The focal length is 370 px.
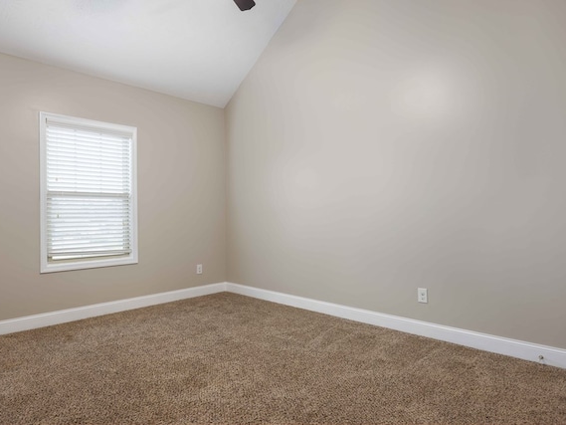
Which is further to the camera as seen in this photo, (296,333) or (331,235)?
(331,235)

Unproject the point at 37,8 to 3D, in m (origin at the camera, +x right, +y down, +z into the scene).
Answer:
(-1.96, -1.62, 2.85)

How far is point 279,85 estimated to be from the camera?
4.09 m

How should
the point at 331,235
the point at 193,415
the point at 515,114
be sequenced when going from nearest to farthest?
1. the point at 193,415
2. the point at 515,114
3. the point at 331,235

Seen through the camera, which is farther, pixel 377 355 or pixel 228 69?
pixel 228 69

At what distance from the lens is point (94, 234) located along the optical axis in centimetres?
369

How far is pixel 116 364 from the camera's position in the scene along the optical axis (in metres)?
2.43

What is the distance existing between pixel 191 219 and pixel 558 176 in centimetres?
353

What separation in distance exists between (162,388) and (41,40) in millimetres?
3021

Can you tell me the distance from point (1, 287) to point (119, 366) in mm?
1537

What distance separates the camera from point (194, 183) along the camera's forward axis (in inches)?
176

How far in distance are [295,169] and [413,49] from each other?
1.56m

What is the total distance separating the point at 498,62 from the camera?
2616 mm

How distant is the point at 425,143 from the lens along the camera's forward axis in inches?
118

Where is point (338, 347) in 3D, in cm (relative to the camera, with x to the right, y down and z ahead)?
(41, 101, 274)

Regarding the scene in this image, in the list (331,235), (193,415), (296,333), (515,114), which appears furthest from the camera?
(331,235)

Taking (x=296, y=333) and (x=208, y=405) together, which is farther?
(x=296, y=333)

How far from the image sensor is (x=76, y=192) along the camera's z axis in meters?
3.52

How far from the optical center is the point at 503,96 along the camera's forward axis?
2.60 m

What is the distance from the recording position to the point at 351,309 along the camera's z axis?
3.47 meters

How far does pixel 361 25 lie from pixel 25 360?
12.5ft

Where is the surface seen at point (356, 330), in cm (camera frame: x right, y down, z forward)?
(62, 101, 313)

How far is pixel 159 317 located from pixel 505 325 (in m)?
2.96
